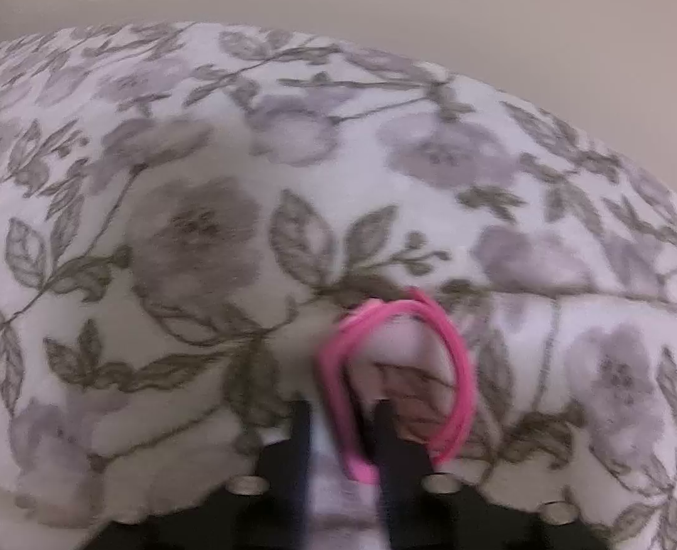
The point at (237,136) is how far from the camera? Answer in inches. No need to be exact.
Answer:
8
Quick one: depth of the point at (567,122)? Answer in inches. No need to be exact.
Answer:
9
Can you measure the point at (278,226) to the point at (591,425)? Answer in inches. No need to be exact.
Answer:
6
quick q: the point at (357,495) under 3 inches from the cam?
Answer:
no
